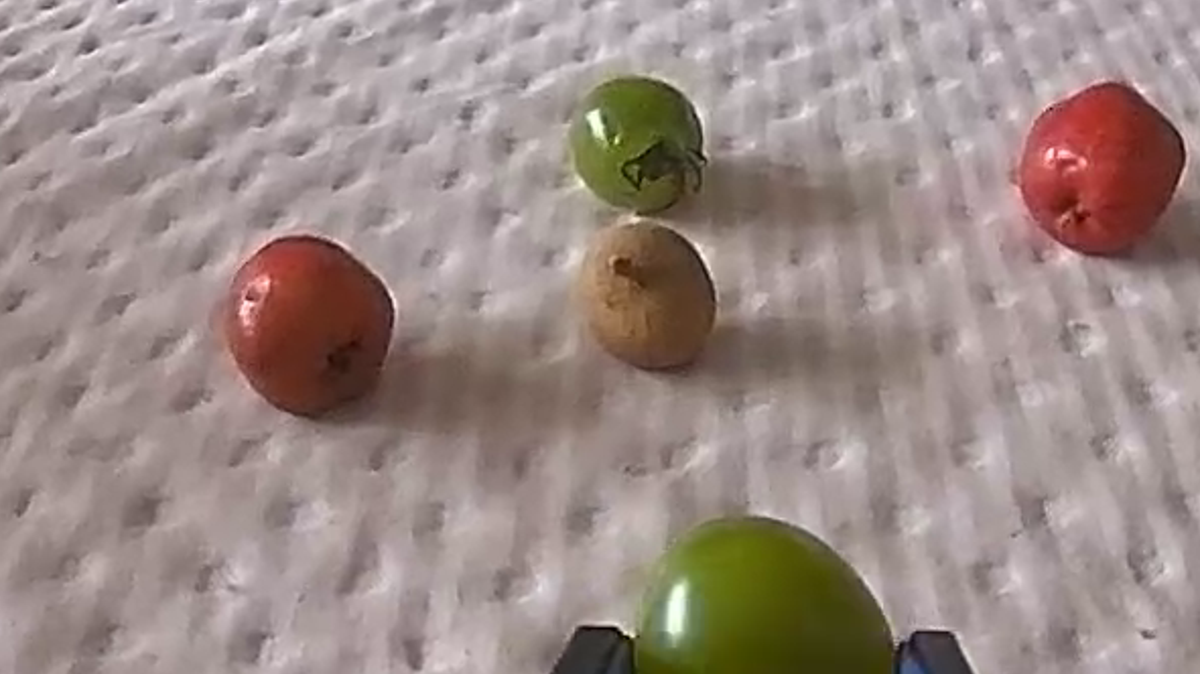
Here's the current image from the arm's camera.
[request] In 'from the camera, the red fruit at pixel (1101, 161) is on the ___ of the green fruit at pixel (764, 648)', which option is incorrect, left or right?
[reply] left
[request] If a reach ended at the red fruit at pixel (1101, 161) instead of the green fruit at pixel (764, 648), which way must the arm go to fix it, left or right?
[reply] left
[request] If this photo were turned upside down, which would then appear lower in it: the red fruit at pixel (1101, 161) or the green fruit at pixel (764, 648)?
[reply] the red fruit
